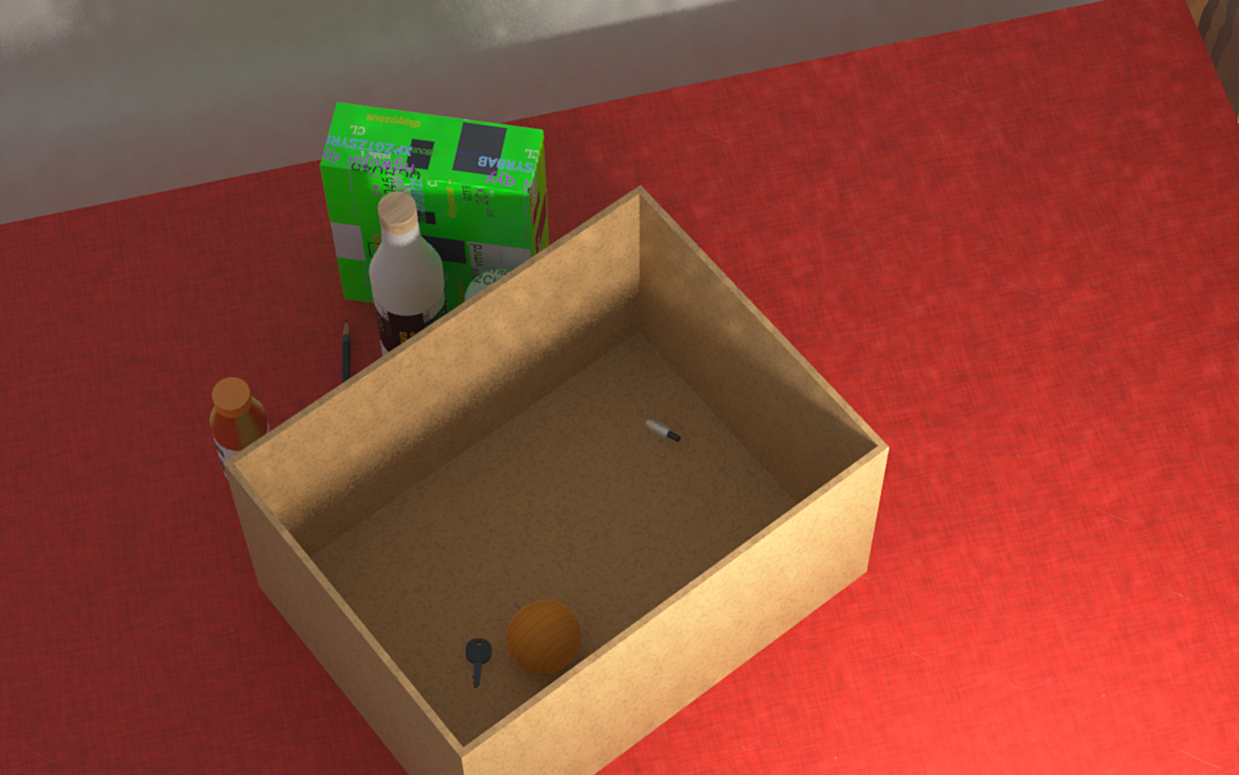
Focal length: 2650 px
The camera depth at the box seen at 448,185 is 7.0 ft.
Relative to the camera, the plug seen at 661,429 sits at a depth of 7.3 ft.
Along the camera's viewing axis, the key seen at 478,656 is 7.0 ft out.
The camera is separated from the point at 697,702 by 7.0 ft.
From the viewpoint of this photo, the bottle seen at 405,274 is 7.0 ft away.
The photo places the point at 4,109 at a depth of 7.9 ft.
